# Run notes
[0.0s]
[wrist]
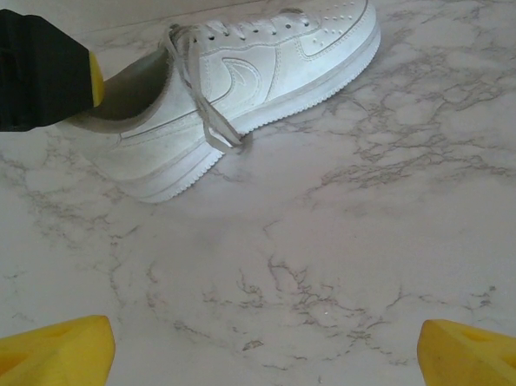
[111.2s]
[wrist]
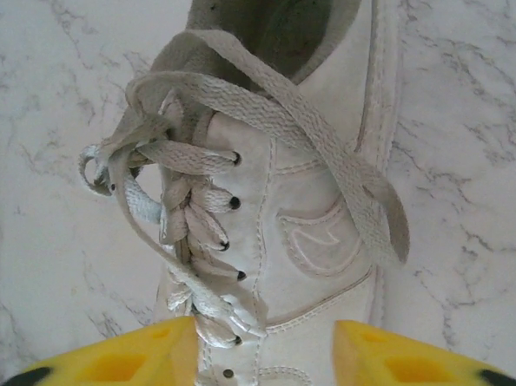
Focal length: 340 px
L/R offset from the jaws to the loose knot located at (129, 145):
left: 3.7 cm
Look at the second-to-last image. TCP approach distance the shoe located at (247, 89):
21.1 cm
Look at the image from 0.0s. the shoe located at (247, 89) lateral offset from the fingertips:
left: 1.6 cm
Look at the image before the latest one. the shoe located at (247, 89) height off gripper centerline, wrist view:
up: 4.2 cm
